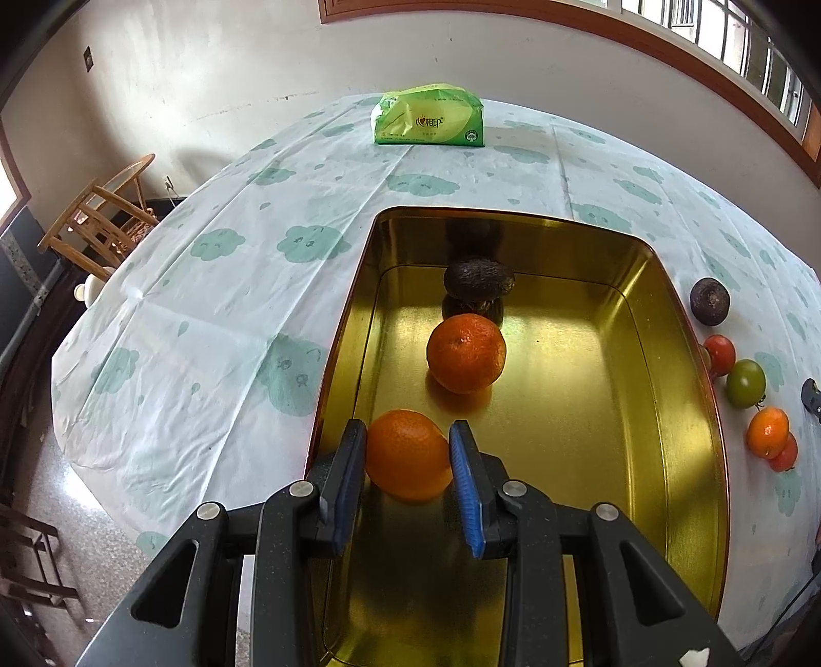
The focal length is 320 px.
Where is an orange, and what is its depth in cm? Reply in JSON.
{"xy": [466, 348], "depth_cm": 13.9}
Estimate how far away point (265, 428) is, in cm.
15.3
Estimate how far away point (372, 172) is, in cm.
28.7
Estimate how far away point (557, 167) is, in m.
0.297
